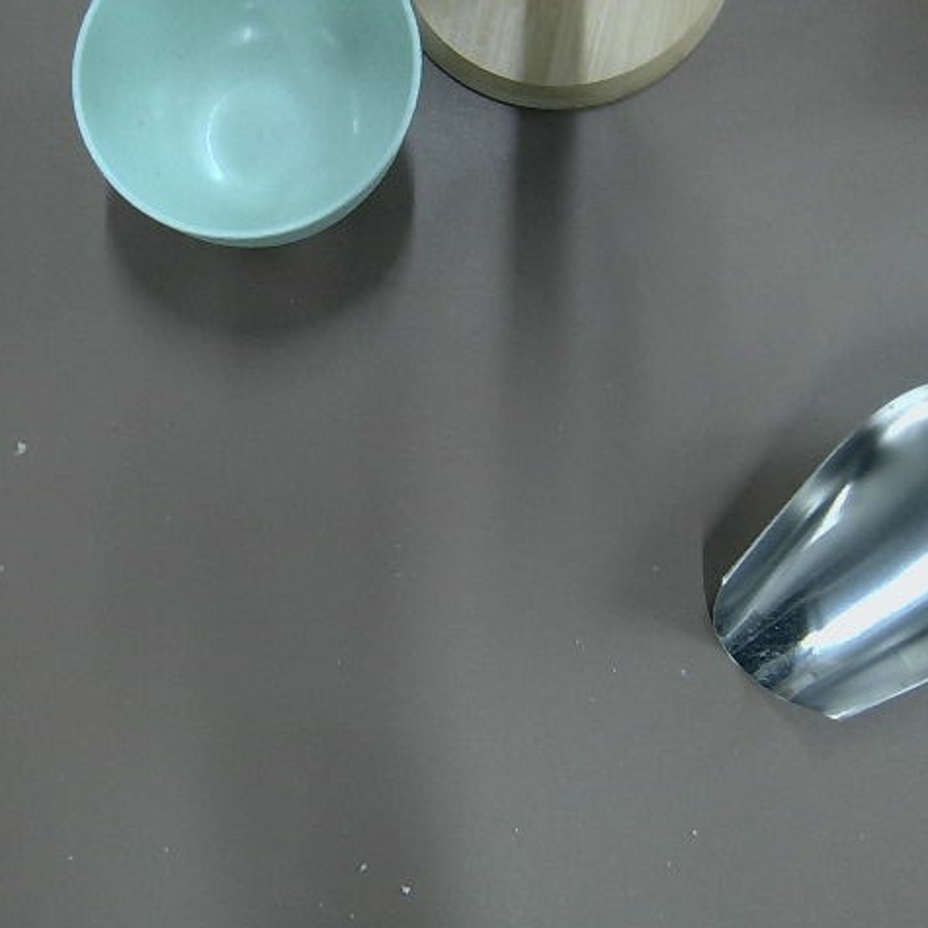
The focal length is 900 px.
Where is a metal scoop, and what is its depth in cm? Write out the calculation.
Position in the image: (858, 600)
Opposite edges: (853, 430), (853, 714)
Size in the image = 714 - 430 = 284 px
Actual size: about 10.7 cm
Distance from the camera = focal length * actual size / size in the image = 900 * 10.7 / 284 = 33.9 cm
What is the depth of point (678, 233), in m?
0.382
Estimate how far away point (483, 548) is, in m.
0.377
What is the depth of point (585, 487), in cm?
37.6
